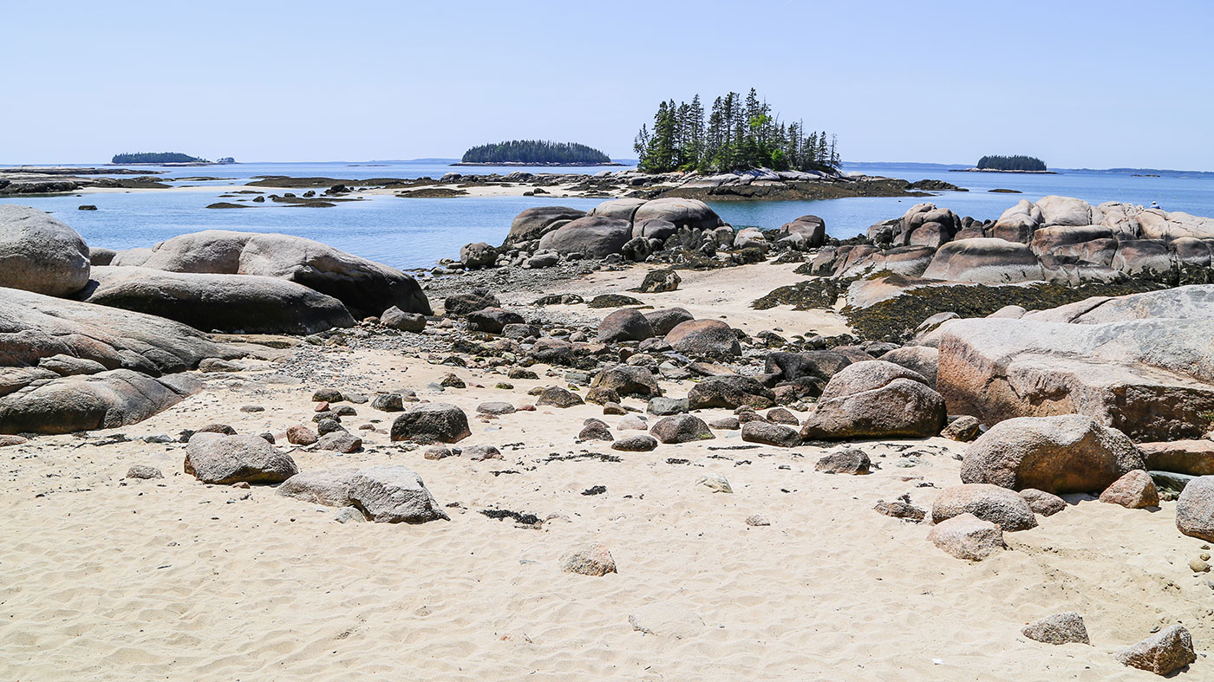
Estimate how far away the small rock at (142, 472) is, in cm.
768.4
